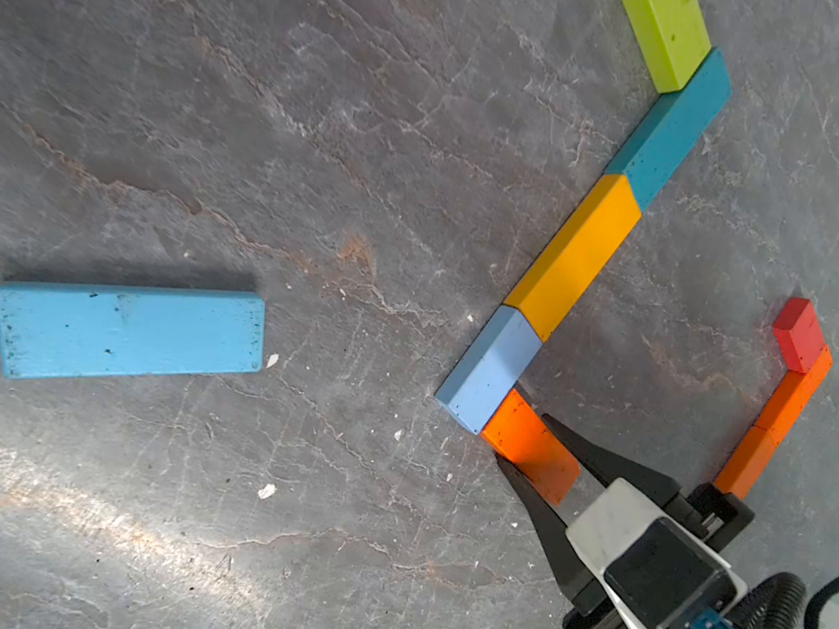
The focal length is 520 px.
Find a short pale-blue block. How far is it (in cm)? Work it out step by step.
Pixel: (75, 331)
Opposite edges: (130, 287), (130, 374)
Apparent size = 374 - 287 = 87 px
True size: about 3.0 cm
Distance = focal length * true size / apparent size = 520 * 3.0 / 87 = 17.9 cm
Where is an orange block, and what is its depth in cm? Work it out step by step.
Pixel: (782, 411)
Opposite edges: (767, 433), (824, 347)
Apparent size = sqrt((824 - 767)^2 + (433 - 347)^2) = 103 px
True size: about 8.4 cm
Distance = focal length * true size / apparent size = 520 * 8.4 / 103 = 42.4 cm
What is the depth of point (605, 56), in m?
0.268
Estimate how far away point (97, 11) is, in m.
0.168
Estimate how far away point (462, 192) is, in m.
0.251
